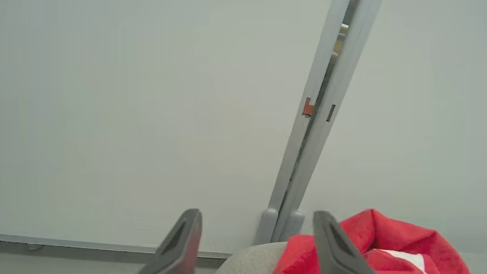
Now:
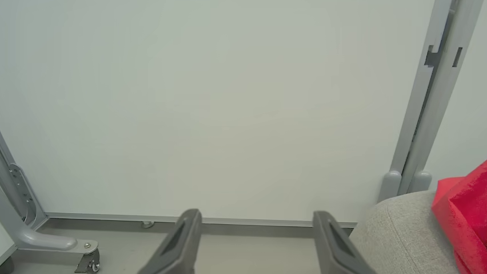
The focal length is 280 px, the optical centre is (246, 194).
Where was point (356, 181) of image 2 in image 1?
[236, 214]
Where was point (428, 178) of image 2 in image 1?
[302, 218]
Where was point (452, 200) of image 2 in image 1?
[285, 271]
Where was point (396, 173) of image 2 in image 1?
[274, 210]
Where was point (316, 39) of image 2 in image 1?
[201, 68]
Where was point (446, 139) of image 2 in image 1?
[317, 184]
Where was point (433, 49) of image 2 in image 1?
[310, 102]
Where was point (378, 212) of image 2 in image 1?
[232, 264]
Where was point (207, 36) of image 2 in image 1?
[74, 37]
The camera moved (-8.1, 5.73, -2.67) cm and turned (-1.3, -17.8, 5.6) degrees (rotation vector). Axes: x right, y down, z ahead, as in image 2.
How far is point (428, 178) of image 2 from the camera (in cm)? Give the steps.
Same point in image 1: (302, 218)
Lens distortion: small
Without the rotation = (302, 218) rotated by (1.3, 17.8, -5.6) degrees = (404, 203)
Parallax in y = 203 - 178 = 25 px
Pixels from centre = 203 - 194 = 9 px
Depth = (focal length · move down - pixels from centre · move ahead) / parallax = (280 · 5.73 - 9 · (-2.67)) / 25 = (1604.4 - (-24.03)) / 25 = 1628.43 / 25 = 65.1 cm
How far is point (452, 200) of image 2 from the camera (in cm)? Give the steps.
Same point in image 1: (285, 271)
Lens distortion: small
Without the rotation = (285, 271) rotated by (1.3, 17.8, -5.6) degrees = (388, 263)
Parallax in x = 388 - 452 = -64 px
Pixels from centre = 388 - 246 = 142 px
Depth = (focal length · move right - pixels from centre · move ahead) / parallax = (280 · (-8.1) - 142 · (-2.67)) / (-64) = (-2268 - (-379.14)) / (-64) = -1888.86 / (-64) = 29.5 cm
